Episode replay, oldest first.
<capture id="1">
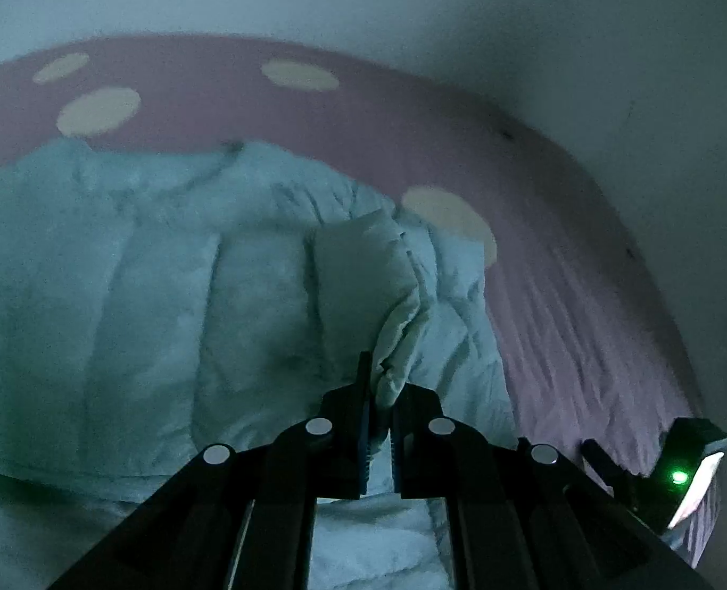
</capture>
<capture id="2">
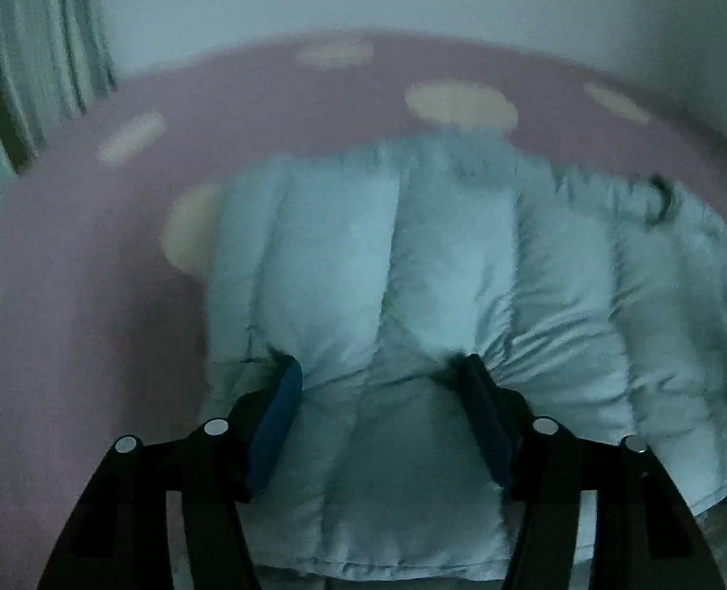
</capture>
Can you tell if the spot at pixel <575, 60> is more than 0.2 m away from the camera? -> yep
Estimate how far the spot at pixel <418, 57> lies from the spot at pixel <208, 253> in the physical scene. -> ~0.385 m
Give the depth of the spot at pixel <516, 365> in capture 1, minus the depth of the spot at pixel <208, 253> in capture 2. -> 0.078 m
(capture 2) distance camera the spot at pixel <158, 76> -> ~0.434 m
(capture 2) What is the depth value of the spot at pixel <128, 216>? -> ~0.207 m
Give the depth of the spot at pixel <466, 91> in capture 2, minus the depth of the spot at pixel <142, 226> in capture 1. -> 0.126 m
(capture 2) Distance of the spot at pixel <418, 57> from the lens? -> ~0.361 m
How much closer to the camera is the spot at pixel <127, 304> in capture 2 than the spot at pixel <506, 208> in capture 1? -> 0.259 m
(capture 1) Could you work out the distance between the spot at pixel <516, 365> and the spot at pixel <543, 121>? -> ~0.713 m
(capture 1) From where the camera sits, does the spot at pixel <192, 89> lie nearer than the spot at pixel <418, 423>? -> nope
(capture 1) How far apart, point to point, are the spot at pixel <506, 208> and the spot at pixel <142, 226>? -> ~0.440 m
